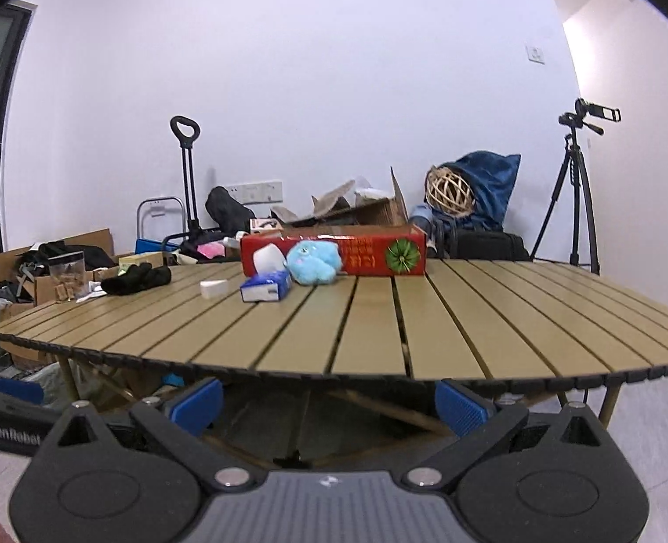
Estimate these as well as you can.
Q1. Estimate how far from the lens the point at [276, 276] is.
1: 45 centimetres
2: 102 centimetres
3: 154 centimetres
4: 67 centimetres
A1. 1

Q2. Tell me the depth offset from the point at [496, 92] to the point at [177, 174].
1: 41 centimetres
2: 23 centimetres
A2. 2

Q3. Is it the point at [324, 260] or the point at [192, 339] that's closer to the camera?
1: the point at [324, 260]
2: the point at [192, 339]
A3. 2

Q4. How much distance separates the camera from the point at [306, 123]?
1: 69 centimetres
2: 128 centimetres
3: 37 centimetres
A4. 2

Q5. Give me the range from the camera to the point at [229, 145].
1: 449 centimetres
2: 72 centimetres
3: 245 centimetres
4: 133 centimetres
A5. 4

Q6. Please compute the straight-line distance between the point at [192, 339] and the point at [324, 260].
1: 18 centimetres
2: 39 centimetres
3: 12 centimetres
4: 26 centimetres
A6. 4

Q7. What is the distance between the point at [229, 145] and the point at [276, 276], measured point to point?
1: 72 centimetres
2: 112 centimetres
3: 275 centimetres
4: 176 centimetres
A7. 2

